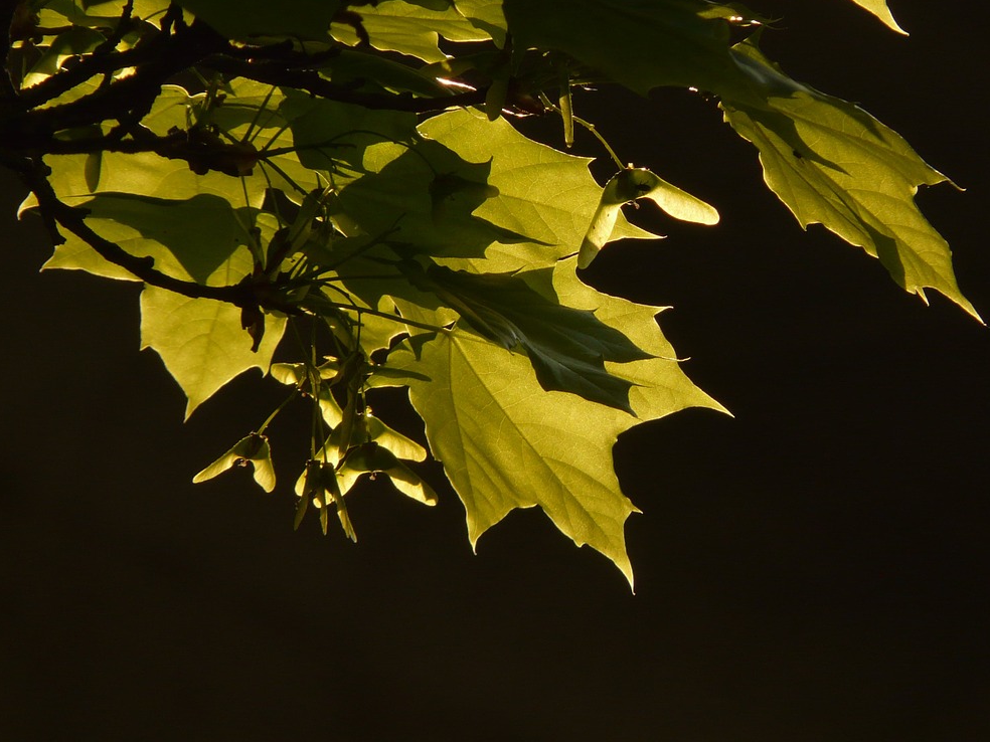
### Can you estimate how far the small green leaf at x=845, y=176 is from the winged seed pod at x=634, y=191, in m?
0.064 m

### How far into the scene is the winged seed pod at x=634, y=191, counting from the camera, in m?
0.514 m

